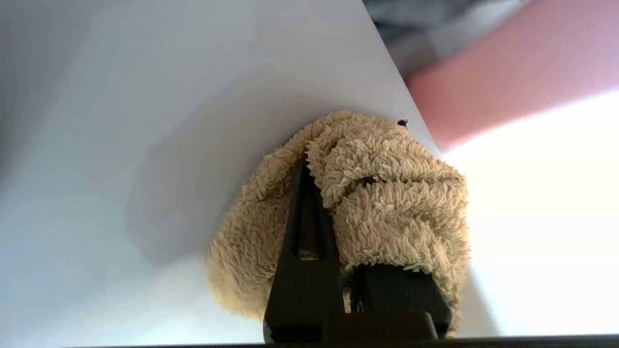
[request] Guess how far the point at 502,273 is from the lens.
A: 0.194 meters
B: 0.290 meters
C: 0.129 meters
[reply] A
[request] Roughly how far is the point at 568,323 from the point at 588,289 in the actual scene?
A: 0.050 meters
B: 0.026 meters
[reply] B
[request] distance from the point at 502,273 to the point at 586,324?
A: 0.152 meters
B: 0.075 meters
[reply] B
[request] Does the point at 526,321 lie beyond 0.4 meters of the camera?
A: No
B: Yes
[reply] A
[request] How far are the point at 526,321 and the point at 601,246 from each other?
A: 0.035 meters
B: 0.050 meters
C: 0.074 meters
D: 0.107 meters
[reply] C
